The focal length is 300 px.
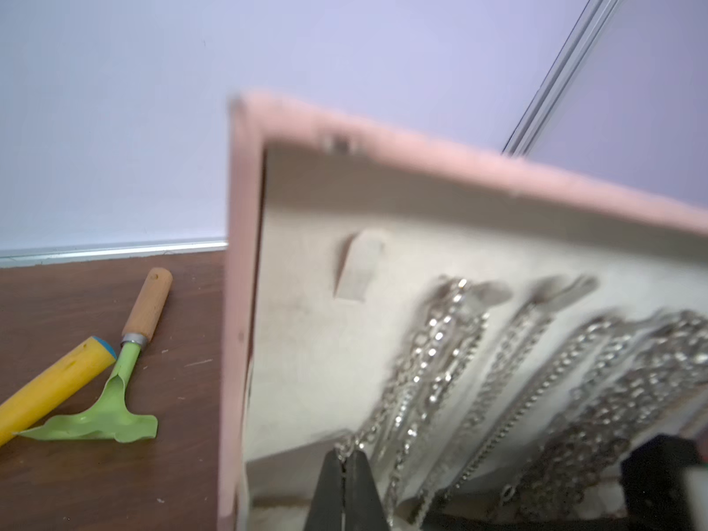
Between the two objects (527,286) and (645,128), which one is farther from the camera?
(645,128)

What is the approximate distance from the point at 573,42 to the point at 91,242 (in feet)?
2.327

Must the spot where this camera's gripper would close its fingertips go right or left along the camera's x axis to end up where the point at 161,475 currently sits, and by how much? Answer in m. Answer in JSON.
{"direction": "left", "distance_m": 0.132}

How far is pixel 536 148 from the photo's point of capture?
560 millimetres

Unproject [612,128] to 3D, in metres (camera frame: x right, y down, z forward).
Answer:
(0.377, -0.186, 0.467)

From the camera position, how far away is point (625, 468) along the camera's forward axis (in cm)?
10.9

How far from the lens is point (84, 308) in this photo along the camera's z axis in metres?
0.276

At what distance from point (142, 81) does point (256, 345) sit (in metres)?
0.344

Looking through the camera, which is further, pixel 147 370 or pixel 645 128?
pixel 645 128

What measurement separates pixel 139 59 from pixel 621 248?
38.3 centimetres

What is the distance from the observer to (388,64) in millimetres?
389

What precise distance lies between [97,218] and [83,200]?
0.022m

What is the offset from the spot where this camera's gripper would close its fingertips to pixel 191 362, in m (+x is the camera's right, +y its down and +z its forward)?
(-0.146, 0.029, 0.172)

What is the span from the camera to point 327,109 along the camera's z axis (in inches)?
15.28

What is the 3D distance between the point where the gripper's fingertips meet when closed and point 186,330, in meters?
0.255

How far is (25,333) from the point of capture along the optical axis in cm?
24.3

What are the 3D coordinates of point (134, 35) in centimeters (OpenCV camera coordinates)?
(-20.0, -19.6, 27.2)

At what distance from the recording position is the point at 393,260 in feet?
0.210

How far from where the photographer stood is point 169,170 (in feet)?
1.132

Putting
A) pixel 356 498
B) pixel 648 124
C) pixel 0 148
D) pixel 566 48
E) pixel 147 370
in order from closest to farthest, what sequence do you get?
pixel 356 498 < pixel 147 370 < pixel 0 148 < pixel 648 124 < pixel 566 48

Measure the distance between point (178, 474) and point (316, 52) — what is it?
0.400 meters

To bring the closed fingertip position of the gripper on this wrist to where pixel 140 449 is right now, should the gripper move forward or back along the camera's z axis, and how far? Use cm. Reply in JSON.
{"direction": "forward", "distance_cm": 11.2}

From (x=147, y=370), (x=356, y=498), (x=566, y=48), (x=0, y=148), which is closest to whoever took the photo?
(x=356, y=498)

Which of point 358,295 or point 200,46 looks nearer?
point 358,295

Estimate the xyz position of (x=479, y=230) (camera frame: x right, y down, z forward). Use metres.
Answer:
(0.025, -0.006, 0.062)

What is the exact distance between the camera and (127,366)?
23.3cm

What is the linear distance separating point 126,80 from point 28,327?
0.233 metres
